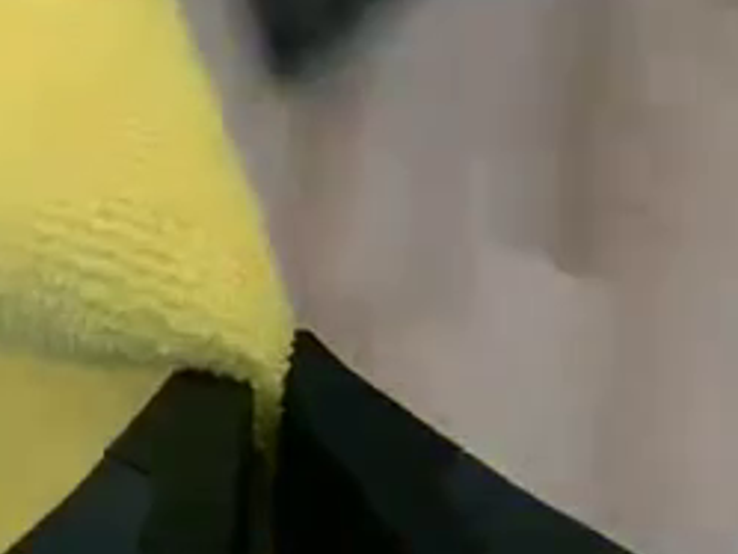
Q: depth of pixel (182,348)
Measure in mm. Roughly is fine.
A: It's 97 millimeters away.
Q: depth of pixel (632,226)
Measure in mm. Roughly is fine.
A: It's 342 millimeters away.
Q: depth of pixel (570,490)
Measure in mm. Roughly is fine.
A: It's 298 millimeters away.
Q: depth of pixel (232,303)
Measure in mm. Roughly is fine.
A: It's 99 millimeters away.
